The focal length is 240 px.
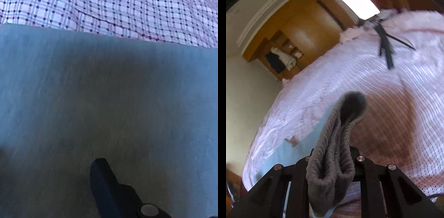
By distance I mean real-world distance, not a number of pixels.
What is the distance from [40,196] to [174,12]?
0.192m

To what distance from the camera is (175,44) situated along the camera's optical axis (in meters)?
0.183

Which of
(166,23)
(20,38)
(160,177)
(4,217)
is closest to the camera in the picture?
(4,217)

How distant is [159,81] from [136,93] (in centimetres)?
2.1

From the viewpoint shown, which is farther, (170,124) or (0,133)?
(170,124)

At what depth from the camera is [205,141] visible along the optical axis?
0.148m

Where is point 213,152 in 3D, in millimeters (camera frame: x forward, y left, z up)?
(146, -70, -27)

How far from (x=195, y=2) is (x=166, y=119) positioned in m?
0.159

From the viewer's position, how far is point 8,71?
139 mm

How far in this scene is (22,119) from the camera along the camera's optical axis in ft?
0.416

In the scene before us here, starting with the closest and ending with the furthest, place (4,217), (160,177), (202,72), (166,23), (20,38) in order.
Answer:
1. (4,217)
2. (160,177)
3. (20,38)
4. (202,72)
5. (166,23)

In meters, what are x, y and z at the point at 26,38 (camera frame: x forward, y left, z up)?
(0.153, 0.055, 0.048)

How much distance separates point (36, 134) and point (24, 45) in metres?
0.064

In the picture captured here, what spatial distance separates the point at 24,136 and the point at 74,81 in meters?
0.046

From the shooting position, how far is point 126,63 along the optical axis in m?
0.161

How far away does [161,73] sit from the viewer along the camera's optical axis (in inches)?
6.48

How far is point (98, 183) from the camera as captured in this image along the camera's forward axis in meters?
0.107

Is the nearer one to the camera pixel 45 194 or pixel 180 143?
pixel 45 194

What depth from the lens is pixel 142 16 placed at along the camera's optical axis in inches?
7.85

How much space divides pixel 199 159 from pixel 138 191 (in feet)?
0.150

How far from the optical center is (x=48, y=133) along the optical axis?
12.7 centimetres

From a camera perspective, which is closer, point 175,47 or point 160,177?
point 160,177

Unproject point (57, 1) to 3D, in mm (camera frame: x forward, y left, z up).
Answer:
(175, 37, 85)
